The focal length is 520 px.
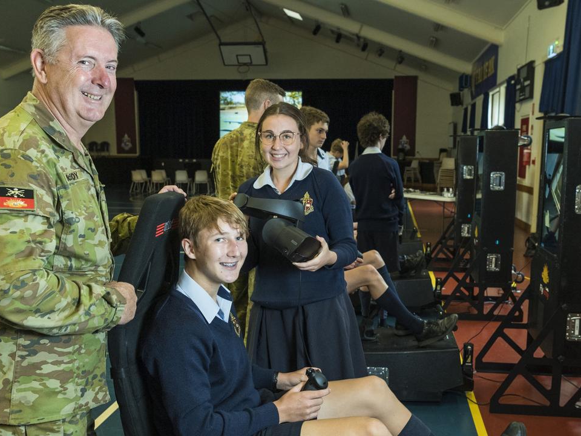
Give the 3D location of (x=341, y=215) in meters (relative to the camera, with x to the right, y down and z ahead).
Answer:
(0.19, -0.01, 1.98)

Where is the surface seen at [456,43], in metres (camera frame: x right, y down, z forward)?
(4.09, -4.31, 12.87)

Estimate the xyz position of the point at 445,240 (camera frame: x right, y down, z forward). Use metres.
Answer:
(1.92, 0.27, 6.47)

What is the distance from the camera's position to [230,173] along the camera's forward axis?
2884 mm

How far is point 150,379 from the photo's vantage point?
1.34 metres

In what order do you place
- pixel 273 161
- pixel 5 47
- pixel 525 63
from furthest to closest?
pixel 5 47
pixel 525 63
pixel 273 161

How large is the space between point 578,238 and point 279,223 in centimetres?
165

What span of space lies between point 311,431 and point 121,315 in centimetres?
73

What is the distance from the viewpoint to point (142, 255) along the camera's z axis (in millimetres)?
1229

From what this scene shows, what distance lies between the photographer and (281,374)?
180 cm

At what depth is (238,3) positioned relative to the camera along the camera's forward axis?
16.9 m

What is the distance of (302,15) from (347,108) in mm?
5056

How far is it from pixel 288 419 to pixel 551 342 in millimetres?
1767

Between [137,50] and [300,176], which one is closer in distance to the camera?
[300,176]

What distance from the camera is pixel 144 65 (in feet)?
64.9

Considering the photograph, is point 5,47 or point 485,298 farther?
point 5,47

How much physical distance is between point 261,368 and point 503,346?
8.27 ft

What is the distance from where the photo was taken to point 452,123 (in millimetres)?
18214

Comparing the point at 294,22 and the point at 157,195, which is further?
the point at 294,22

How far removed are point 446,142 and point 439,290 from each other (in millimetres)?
15340

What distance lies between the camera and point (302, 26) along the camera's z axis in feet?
60.7

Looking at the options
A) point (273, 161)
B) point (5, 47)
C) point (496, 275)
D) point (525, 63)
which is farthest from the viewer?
point (5, 47)

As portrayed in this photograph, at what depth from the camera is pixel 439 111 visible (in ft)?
61.4
